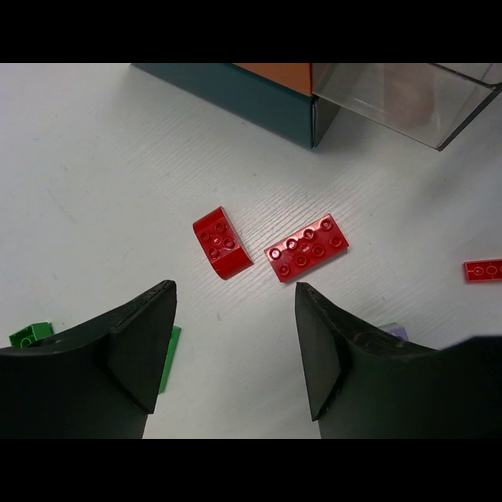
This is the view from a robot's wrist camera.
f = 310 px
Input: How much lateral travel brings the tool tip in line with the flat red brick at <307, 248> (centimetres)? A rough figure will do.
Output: 6 cm to the right
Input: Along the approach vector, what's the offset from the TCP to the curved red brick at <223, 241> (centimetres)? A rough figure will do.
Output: 10 cm
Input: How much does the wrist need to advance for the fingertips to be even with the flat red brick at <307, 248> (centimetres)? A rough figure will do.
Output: 8 cm
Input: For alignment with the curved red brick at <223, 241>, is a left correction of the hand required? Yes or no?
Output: Yes
